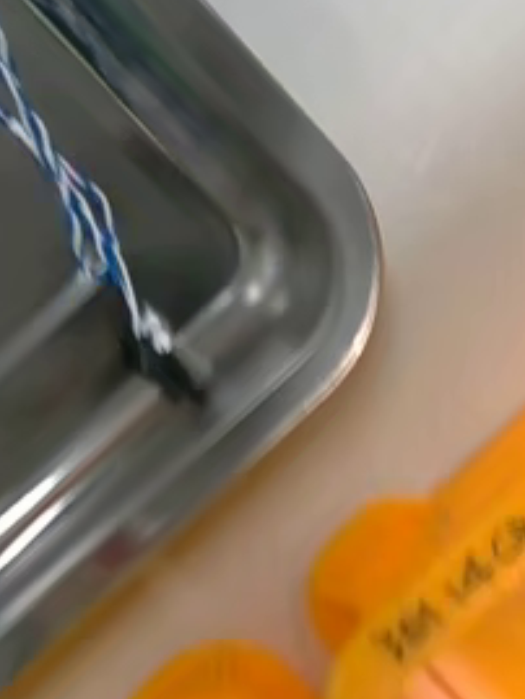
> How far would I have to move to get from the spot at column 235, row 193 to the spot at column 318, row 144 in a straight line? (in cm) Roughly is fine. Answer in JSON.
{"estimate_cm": 3}
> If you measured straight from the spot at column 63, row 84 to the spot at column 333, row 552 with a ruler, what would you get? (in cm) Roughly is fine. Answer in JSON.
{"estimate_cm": 14}
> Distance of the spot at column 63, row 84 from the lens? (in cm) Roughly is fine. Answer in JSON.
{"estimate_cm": 25}
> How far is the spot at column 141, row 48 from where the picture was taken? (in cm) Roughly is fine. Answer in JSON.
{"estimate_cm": 23}
